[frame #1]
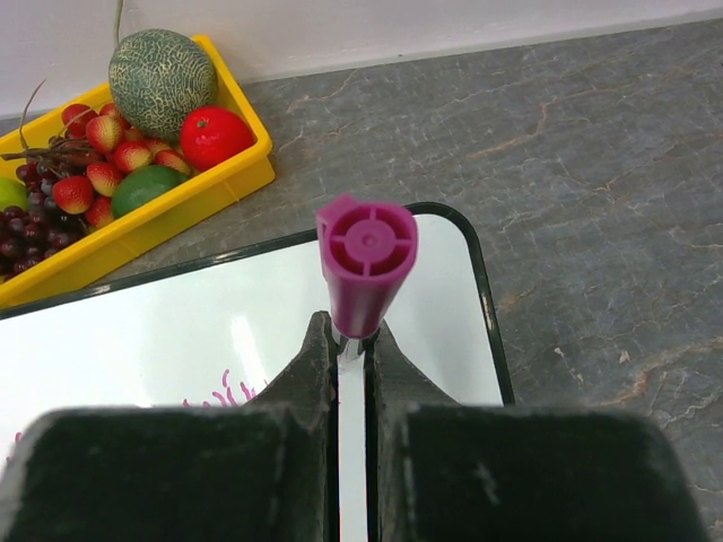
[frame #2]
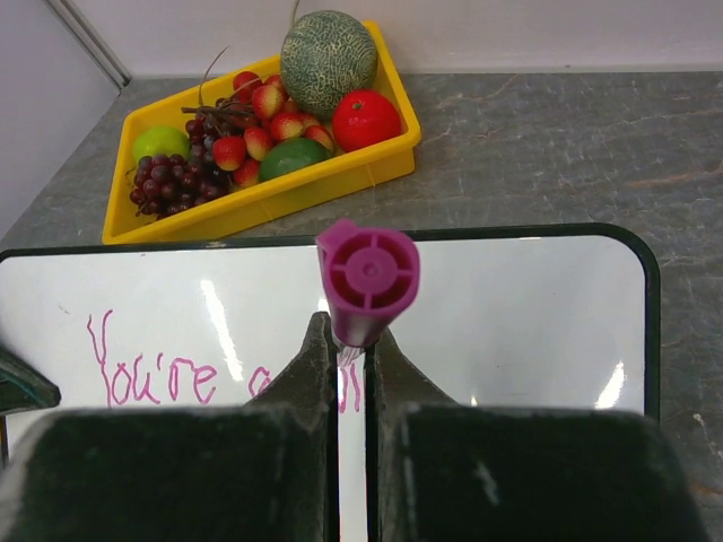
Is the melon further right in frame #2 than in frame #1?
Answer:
Yes
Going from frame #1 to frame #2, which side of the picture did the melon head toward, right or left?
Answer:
Right
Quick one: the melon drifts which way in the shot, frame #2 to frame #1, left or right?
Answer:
Left
